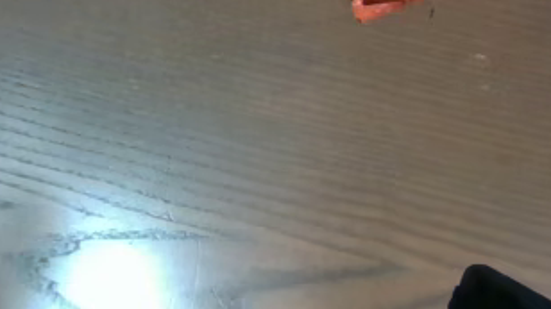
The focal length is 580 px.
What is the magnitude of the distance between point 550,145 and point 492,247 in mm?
68

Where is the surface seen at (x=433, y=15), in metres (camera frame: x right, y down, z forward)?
(0.083, -0.075, 0.324)

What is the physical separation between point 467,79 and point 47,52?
22.8 centimetres

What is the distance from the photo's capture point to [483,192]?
14.43 inches

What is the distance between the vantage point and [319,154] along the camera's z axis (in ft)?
1.094

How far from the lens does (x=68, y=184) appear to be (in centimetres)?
30.3

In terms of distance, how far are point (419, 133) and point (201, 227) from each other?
0.436 feet

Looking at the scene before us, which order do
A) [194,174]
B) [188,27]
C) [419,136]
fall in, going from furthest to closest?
[419,136] → [194,174] → [188,27]

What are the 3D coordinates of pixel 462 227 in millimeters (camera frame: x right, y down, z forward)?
(106, 41, 371)

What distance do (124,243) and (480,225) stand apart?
0.208 meters

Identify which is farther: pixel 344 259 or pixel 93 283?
pixel 344 259

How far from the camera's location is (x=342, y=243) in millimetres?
355

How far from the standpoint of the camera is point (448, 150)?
352 millimetres

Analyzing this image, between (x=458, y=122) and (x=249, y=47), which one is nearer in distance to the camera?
(x=249, y=47)

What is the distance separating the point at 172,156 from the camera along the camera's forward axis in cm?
31.3

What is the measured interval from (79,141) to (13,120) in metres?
0.036

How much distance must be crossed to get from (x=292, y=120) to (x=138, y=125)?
84 mm

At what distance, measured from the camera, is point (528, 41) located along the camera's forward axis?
1.127ft

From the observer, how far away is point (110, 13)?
28.0 centimetres

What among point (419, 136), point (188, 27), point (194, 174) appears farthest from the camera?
point (419, 136)

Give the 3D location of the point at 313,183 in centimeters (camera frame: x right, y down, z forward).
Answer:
(2.0, 1.5, 33.8)

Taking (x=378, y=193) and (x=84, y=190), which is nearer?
(x=84, y=190)

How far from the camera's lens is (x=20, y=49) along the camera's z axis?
27.4 cm
